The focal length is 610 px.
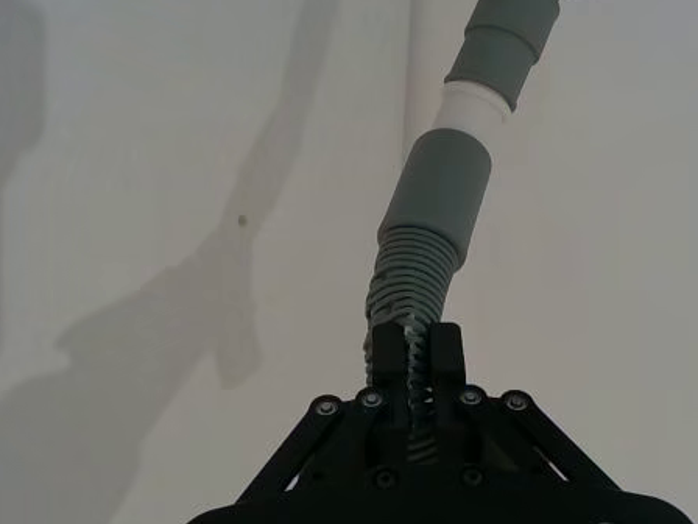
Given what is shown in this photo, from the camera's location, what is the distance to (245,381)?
25.0 centimetres

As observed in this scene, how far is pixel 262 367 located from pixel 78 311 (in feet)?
0.262

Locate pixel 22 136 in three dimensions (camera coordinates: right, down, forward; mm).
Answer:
(-94, -36, 183)

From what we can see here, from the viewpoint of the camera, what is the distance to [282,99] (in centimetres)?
26.3

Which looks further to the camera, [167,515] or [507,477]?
[167,515]

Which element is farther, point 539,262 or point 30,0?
point 539,262

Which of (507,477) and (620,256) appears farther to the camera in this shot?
(620,256)

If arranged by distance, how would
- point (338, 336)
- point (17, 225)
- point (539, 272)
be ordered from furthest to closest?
point (539, 272), point (338, 336), point (17, 225)

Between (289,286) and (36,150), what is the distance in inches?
4.43

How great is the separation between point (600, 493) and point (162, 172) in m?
0.173

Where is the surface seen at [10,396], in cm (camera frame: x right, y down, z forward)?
(-10.1, 4.0, 19.0)

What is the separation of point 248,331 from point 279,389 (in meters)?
0.031

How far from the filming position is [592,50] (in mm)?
420

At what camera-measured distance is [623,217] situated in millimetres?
383

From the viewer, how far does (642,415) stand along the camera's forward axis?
35.4cm

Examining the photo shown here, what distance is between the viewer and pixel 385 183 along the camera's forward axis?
1.050 feet

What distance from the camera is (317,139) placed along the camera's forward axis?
0.917ft

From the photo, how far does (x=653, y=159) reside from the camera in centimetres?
38.0

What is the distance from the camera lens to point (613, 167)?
39.4 cm

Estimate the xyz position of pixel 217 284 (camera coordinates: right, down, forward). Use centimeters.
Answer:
(-5.0, 0.9, 23.8)

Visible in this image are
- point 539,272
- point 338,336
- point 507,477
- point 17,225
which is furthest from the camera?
point 539,272

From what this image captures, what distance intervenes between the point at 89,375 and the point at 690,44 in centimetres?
39.7

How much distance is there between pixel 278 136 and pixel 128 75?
69 millimetres
